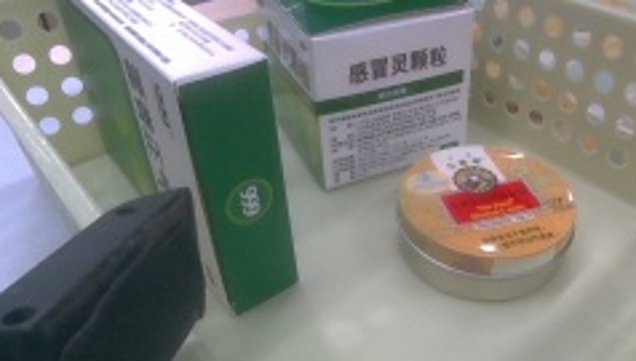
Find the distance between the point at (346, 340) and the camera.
~20.3cm

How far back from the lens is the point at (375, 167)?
~27.0cm

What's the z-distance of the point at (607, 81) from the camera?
~23.1cm

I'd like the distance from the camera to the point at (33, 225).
~27.0cm

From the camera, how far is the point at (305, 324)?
~21.0cm

